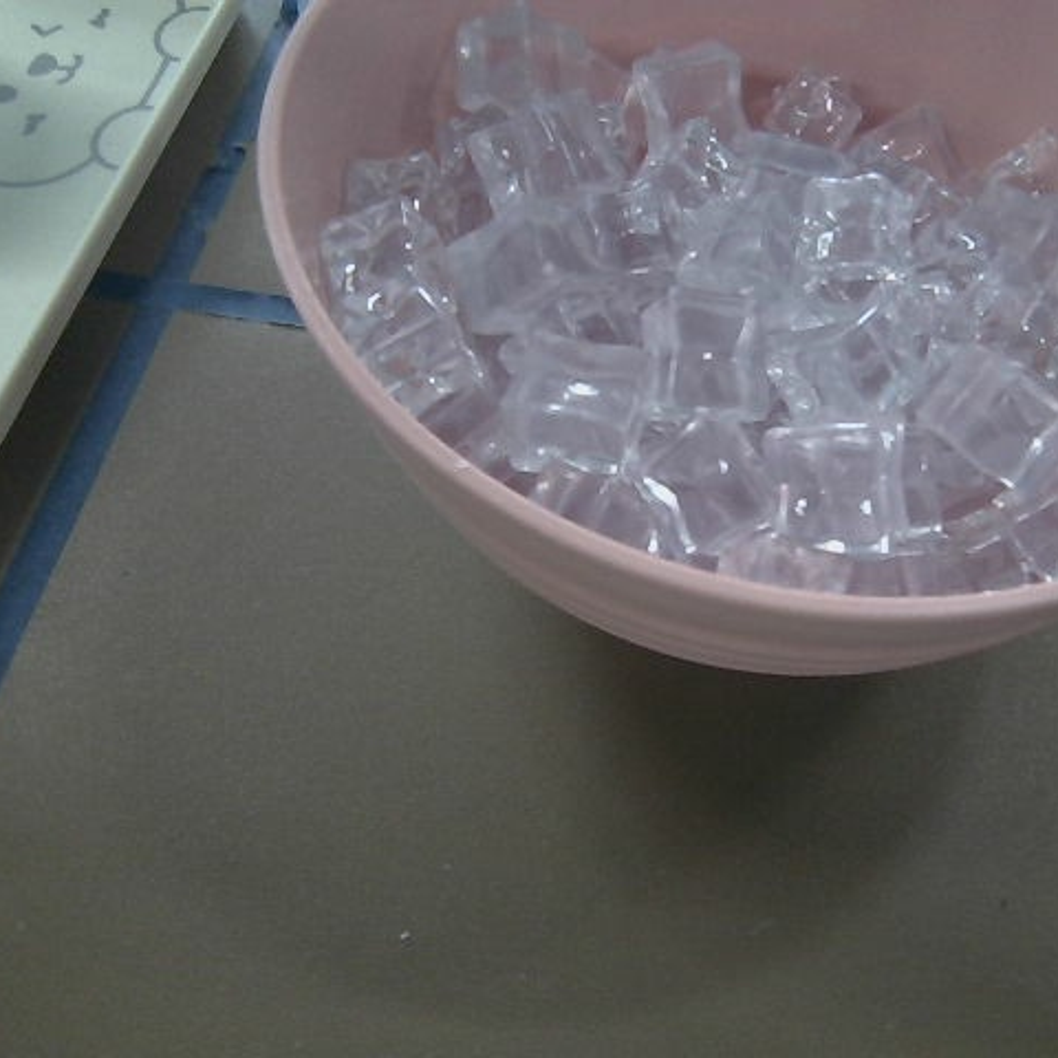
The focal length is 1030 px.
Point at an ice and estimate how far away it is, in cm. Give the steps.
Pixel: (812, 109)
Endpoints: (774, 95), (861, 121)
Size in the image = sqrt((861 - 774)^2 + (121 - 95)^2) = 91 px
True size ≈ 2.3 cm
Distance = focal length * true size / size in the image = 1030 * 2.3 / 91 = 26.0 cm
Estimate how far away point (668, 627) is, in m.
0.17
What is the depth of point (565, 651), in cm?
23.8
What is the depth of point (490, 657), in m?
0.23
